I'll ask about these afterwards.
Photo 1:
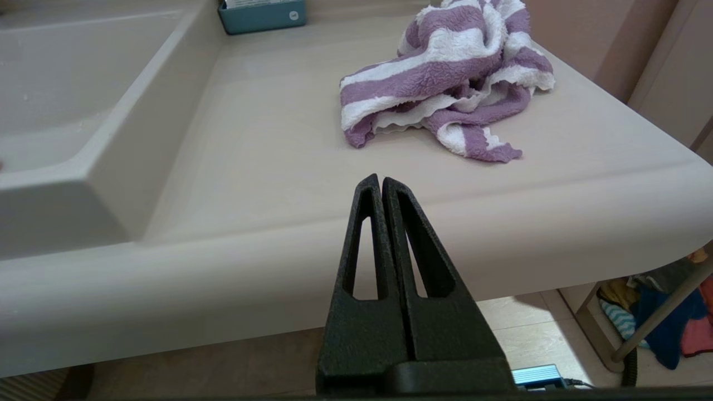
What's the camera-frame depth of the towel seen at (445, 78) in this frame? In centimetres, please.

roughly 26 centimeters

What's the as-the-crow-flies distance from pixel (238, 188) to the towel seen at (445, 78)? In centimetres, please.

roughly 17 centimeters

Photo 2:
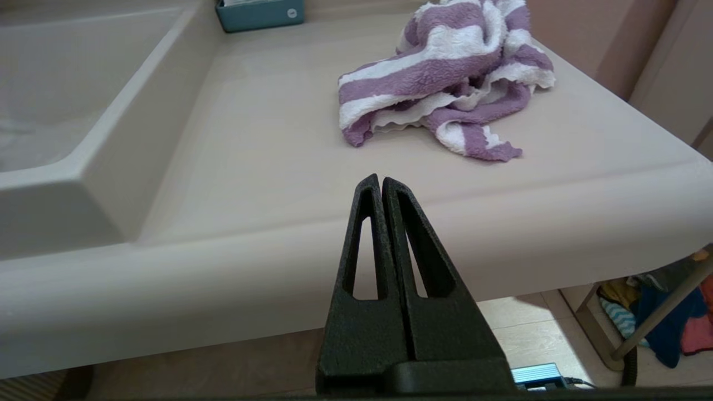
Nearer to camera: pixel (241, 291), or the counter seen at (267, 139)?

pixel (241, 291)

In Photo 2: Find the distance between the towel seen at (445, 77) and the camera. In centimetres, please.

roughly 26 centimeters

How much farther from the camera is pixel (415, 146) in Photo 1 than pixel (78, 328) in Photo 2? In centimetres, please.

6 centimeters

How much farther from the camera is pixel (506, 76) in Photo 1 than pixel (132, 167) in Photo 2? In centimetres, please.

5 centimeters

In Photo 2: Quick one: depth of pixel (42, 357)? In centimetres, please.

roughly 22 centimeters

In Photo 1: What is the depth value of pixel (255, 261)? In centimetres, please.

roughly 21 centimeters

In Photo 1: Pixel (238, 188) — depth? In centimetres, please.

roughly 26 centimeters

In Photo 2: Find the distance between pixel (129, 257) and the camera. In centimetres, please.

roughly 21 centimeters

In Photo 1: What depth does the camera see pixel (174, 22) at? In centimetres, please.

roughly 40 centimeters

